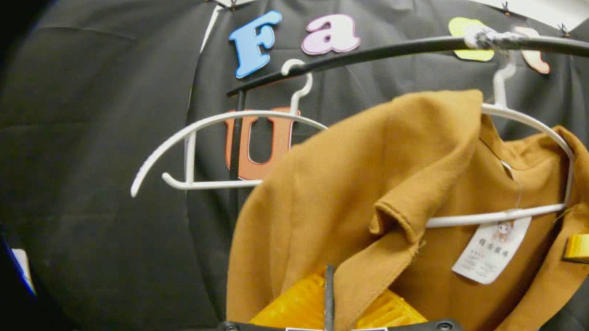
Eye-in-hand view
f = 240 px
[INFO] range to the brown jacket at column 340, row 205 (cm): 12.2
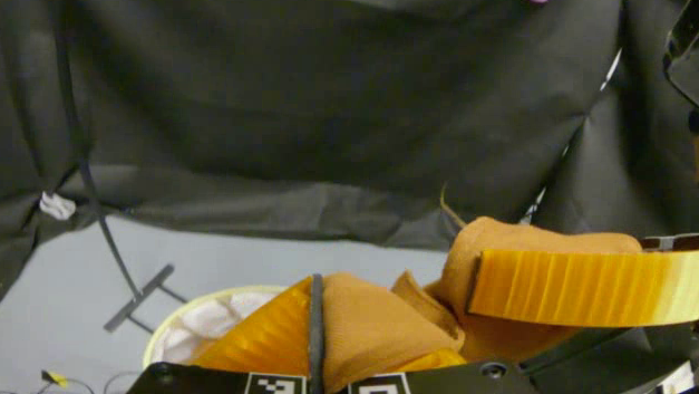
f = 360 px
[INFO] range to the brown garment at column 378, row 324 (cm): 10.7
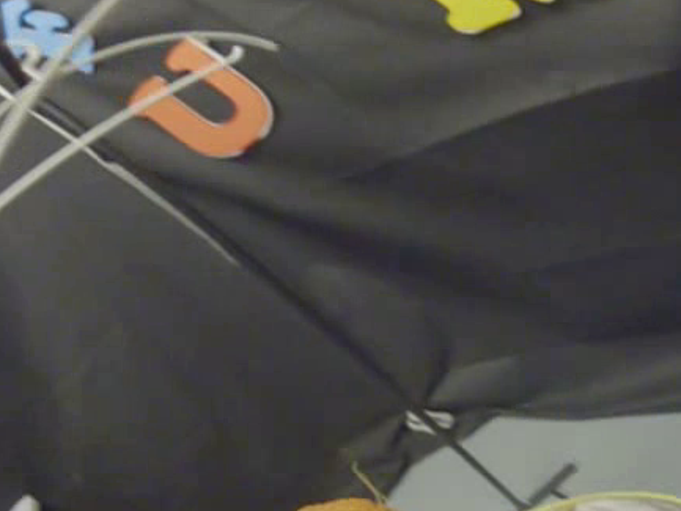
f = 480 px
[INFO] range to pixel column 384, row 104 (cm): 74.5
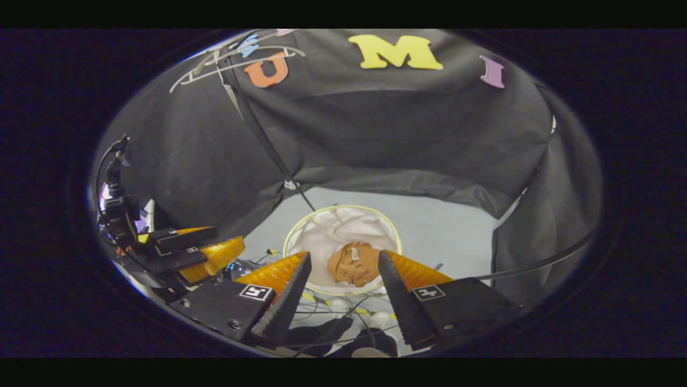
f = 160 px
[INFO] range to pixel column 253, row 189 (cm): 110.5
